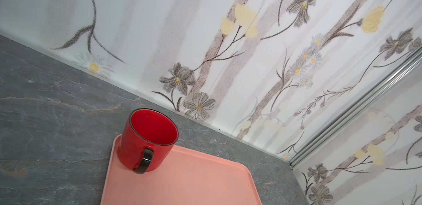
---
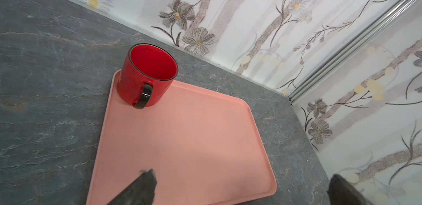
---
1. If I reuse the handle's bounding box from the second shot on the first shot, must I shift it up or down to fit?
down
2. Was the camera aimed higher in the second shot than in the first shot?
no
